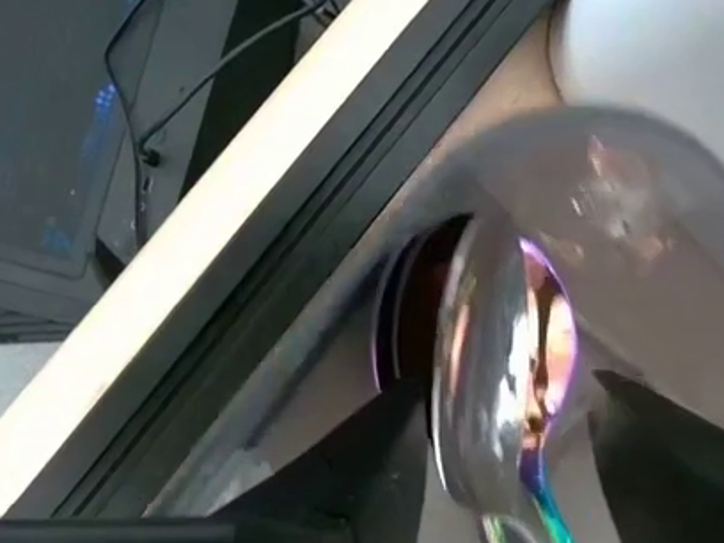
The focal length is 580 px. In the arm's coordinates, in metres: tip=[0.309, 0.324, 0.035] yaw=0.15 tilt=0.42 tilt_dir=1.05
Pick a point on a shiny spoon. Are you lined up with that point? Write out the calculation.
Shiny spoon: at (488, 382)
Where the gripper would land: (496, 387)
Gap right in the picture ≈ -0.002 m
Gap up in the picture ≈ 0.000 m
Picture right, in the arm's axes = (cos(yaw), sin(yaw)) = (cos(0.15), sin(0.15)) = (0.989, 0.149)
Picture up, in the arm's axes = (-sin(yaw), cos(yaw)) = (-0.149, 0.989)
Move = gap right × picture right + gap up × picture up = -0.002 × (0.989, 0.149) + 0.000 × (-0.149, 0.989) = (-0.002, 0.000) m
Goal = tip + move = (0.309, 0.324) + (-0.002, 0.000) = (0.307, 0.324) m
Distance to move = √((-0.002)² + 0.000²) = 0.002 m
Lined up (within 0.02 m)? 0.002 < 0.02, so yes
